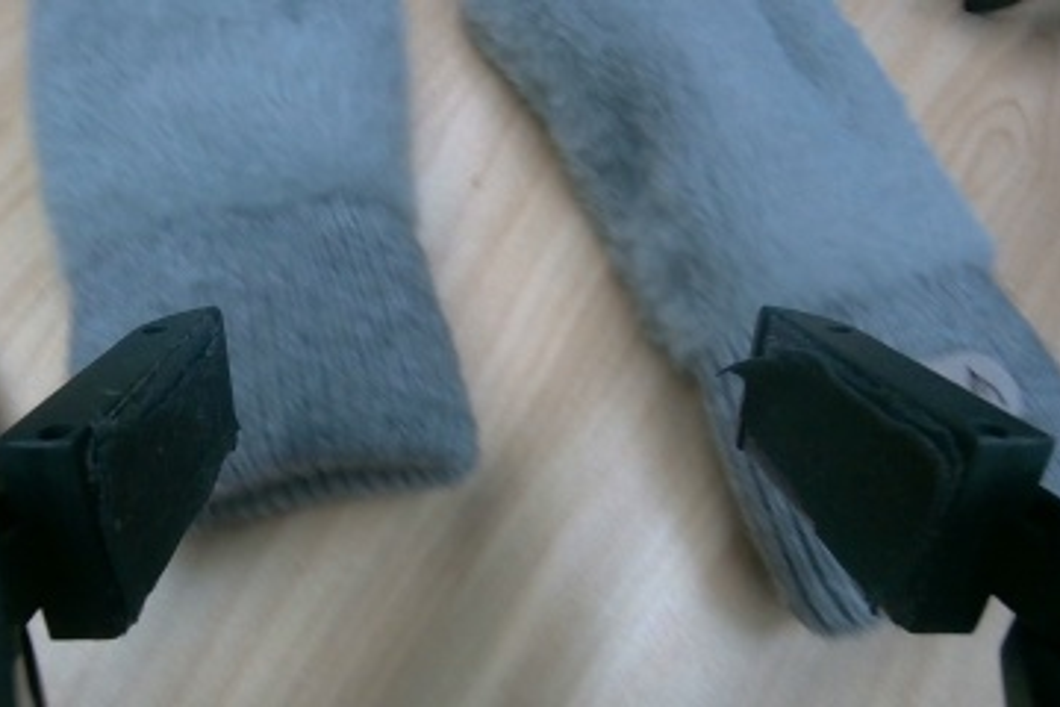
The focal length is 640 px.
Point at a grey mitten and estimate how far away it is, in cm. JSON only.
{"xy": [767, 192], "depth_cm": 14.0}
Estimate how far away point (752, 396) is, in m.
0.099
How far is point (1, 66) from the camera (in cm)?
19.1
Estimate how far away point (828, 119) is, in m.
0.155
